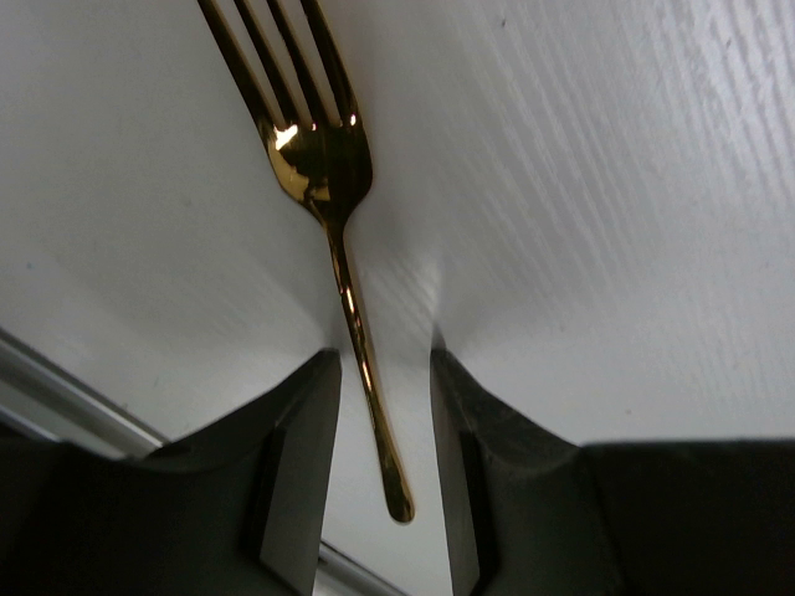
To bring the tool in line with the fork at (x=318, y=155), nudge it left.
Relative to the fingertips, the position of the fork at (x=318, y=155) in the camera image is higher.
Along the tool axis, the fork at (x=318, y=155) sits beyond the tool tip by 1.2 centimetres.
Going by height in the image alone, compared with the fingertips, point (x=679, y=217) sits higher.
